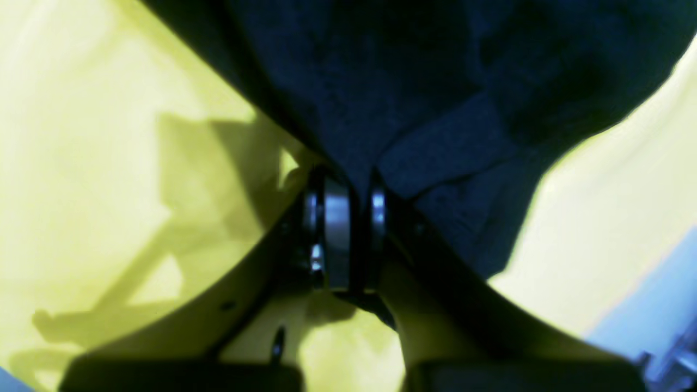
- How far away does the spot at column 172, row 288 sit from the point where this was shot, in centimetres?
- Depth: 11.3 centimetres.
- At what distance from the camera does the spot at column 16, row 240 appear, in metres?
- About 0.087 metres from the camera.
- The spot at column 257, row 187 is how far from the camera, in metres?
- Estimated at 0.110 metres.
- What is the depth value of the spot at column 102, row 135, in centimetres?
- Its depth is about 8.5 centimetres.
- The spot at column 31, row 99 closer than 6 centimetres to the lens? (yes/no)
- No
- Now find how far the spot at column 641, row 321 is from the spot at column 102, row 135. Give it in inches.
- approx 21.6 inches
